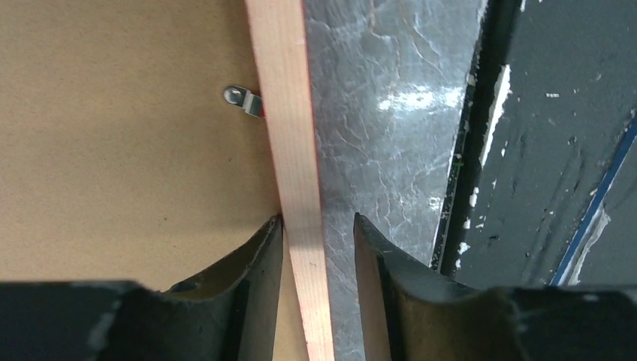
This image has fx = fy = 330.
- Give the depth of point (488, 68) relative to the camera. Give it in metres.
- About 0.124 m.
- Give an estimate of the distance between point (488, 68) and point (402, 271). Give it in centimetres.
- Estimated: 8.9 cm.
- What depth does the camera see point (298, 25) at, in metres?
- Close to 0.103 m.
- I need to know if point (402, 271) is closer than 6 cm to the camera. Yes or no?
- No
